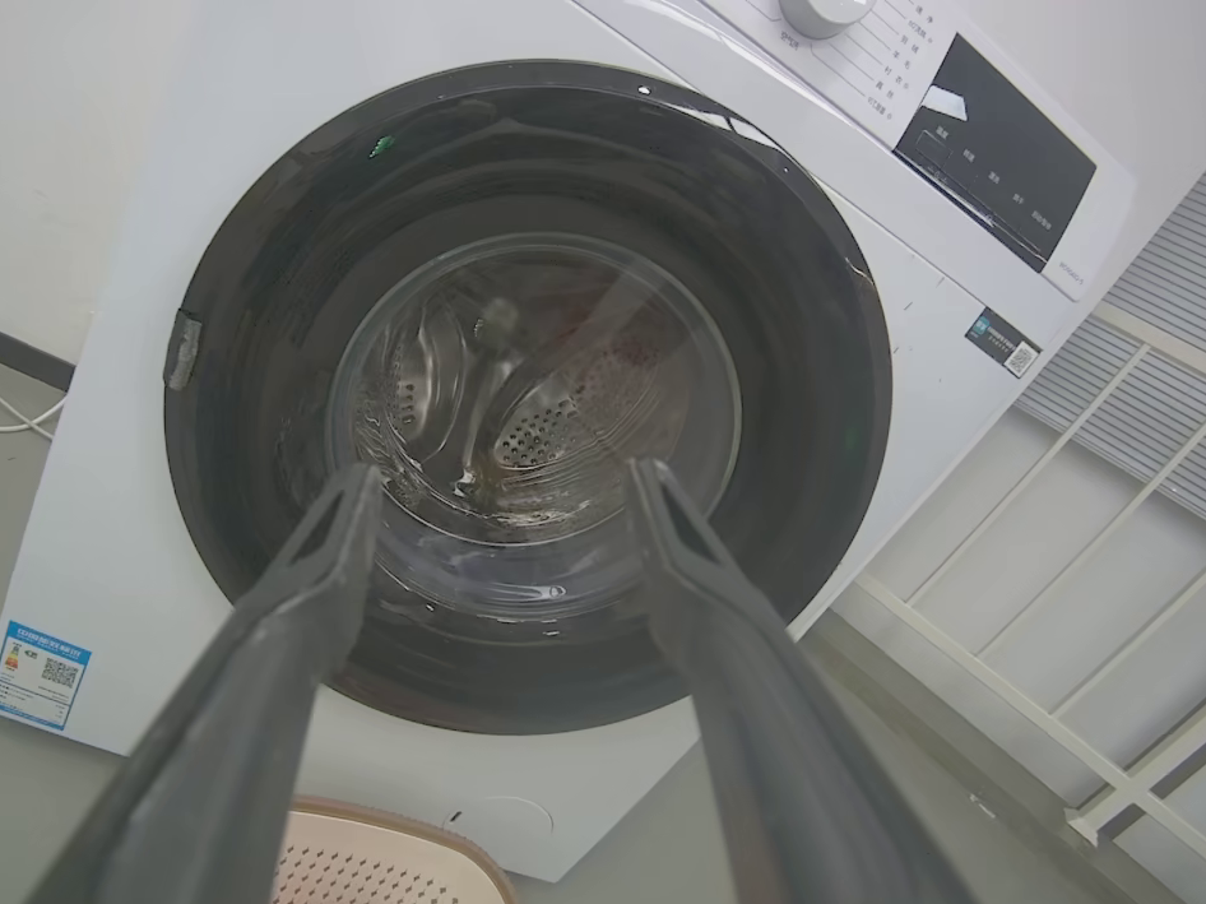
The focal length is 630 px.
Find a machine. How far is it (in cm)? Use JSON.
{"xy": [553, 237], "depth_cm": 40.6}
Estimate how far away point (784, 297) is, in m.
0.404
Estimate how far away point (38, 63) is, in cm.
82.7
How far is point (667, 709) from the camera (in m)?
0.583
